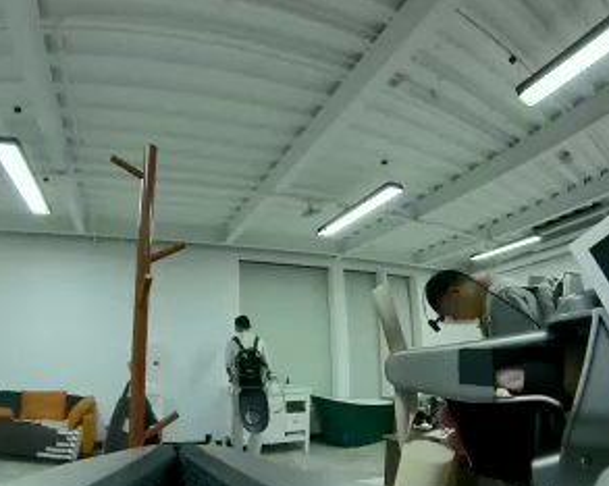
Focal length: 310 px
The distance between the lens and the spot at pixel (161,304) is 4.60 m.
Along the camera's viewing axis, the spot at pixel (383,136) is 3.71 m out.
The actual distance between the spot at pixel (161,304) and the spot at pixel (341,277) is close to 3.72 m.
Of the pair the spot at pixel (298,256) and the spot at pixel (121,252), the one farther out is the spot at pixel (298,256).
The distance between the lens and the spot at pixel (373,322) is 6.94 m.
